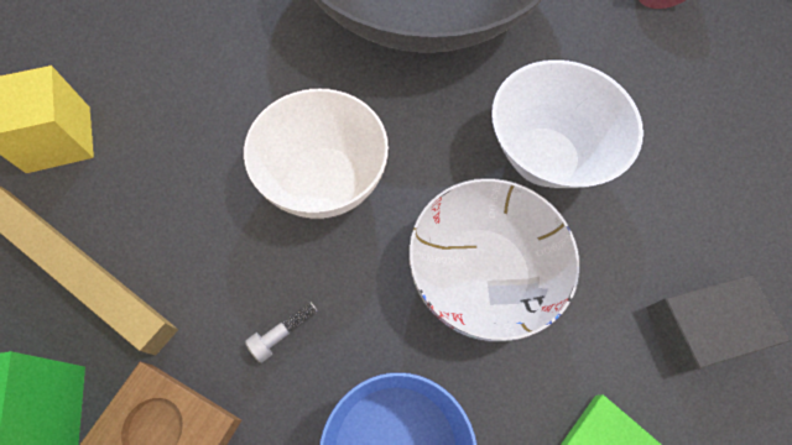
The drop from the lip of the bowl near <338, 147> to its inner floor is 0.04m.
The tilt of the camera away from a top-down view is 23°.
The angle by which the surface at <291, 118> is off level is 70°.
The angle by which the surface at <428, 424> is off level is 0°.
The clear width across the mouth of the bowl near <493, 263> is 0.09m.
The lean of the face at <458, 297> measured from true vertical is 89°.
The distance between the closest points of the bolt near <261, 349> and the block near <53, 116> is 0.17m.
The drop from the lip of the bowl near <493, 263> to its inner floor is 0.03m.
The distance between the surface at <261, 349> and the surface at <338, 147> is 0.14m.
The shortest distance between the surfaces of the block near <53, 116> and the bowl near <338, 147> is 0.11m.
